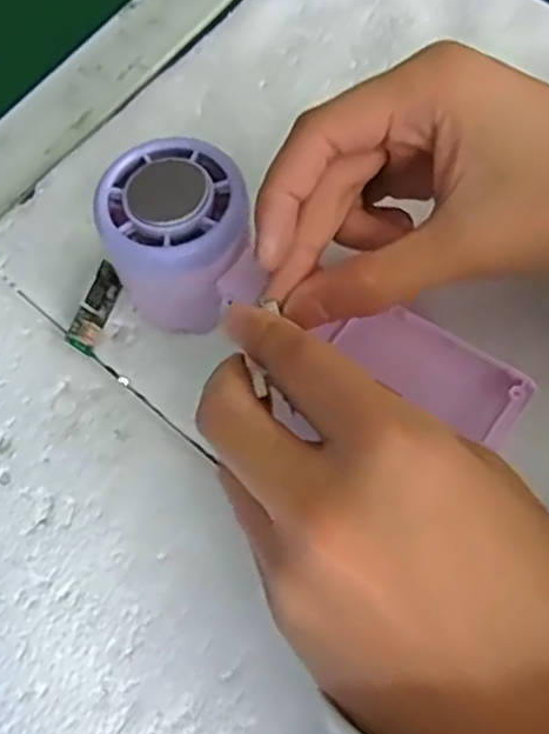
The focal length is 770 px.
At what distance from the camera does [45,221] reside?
33.4 centimetres

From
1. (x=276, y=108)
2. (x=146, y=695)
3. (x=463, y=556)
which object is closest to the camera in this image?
(x=463, y=556)

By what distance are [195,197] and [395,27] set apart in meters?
0.169

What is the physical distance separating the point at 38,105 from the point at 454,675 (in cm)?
31.6

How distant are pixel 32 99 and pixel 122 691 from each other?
0.273 meters

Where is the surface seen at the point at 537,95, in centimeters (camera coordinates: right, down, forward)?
(8.1, -8.5, 24.3)

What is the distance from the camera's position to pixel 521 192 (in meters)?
0.236

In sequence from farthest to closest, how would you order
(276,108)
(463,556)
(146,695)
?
(276,108) > (146,695) > (463,556)

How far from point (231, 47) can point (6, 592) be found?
265mm

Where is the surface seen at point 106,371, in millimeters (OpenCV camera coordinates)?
(-69, 1, 312)

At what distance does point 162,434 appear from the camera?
0.305 metres

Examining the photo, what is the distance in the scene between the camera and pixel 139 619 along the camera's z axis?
10.98 inches

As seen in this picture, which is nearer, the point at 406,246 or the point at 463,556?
the point at 463,556

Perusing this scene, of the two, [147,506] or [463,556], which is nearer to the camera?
[463,556]

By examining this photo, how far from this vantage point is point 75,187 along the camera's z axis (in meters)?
0.339

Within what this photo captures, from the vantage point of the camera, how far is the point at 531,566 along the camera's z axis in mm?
177

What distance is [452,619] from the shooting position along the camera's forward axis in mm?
173

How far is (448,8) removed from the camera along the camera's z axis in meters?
0.370

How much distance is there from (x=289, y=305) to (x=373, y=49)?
0.581ft

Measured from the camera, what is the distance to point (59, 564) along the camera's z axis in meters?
0.285

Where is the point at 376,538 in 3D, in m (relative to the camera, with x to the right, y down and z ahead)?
(0.022, 0.037, 0.174)

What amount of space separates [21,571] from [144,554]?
0.149 ft
